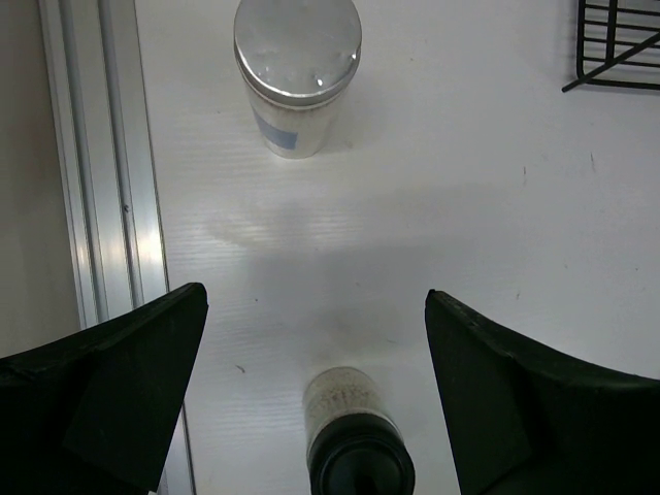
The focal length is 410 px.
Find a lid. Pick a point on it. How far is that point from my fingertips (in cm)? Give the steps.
Where the fingertips would meet: pixel (313, 296), depth ≈ 14.9 cm
Lid: pixel (296, 46), depth ≈ 17.5 cm
Forward = object depth - fingertip depth = 17.5 - 14.9 = 2.6 cm
Right of the fingertips ≈ -0.9 cm
Down from the fingertips ≈ -10.5 cm
Distance = √(forward² + right² + down²) = √(2.6² + (-0.9)² + (-10.5)²) = 10.9 cm
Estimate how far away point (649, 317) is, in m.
0.361
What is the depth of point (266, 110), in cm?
20.5
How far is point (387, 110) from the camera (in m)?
0.331
